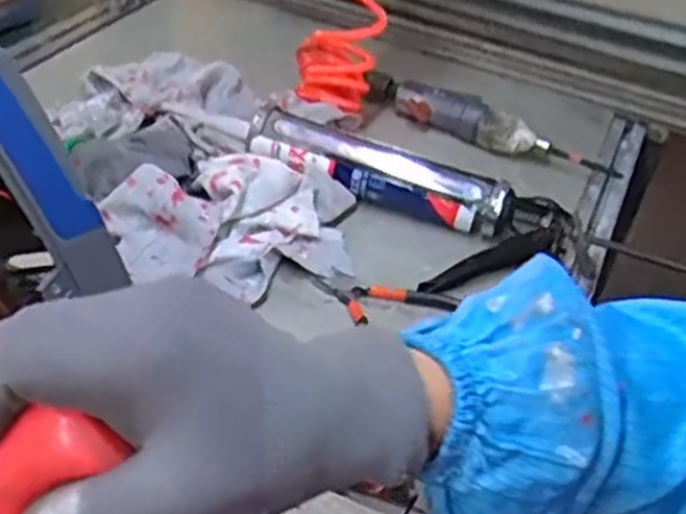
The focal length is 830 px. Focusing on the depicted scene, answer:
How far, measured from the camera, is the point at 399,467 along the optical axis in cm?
27.2

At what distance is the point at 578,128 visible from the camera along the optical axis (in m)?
1.132

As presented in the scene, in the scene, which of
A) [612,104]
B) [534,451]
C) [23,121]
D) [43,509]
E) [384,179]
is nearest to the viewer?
[43,509]

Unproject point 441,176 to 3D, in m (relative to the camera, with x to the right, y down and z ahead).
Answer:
(0.092, -0.074, 0.787)

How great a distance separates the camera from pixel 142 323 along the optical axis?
9.82 inches

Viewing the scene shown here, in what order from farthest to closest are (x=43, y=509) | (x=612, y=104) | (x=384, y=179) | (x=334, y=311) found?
(x=612, y=104) > (x=384, y=179) > (x=334, y=311) > (x=43, y=509)

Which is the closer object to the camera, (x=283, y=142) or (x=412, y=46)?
(x=283, y=142)

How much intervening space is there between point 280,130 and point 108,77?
0.654ft

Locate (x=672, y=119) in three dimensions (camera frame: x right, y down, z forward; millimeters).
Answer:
(422, -174, 1076)

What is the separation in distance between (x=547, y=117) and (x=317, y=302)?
0.584 metres

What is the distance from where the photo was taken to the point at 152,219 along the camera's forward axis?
27.19 inches

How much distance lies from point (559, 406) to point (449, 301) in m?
0.408

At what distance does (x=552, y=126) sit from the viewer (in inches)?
45.31

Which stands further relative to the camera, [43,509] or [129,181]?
[129,181]

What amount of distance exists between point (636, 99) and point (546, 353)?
0.887 meters

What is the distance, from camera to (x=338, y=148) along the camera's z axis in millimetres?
807

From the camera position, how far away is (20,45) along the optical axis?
103.1 centimetres

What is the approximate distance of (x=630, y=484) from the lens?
0.314 m

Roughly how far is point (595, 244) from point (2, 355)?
2.061 feet

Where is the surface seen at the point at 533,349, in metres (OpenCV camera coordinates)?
(0.067, 0.033, 0.290)

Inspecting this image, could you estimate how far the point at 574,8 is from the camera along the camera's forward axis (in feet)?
3.397

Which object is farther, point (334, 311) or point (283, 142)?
point (283, 142)

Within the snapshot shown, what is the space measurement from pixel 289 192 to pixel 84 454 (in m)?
0.525
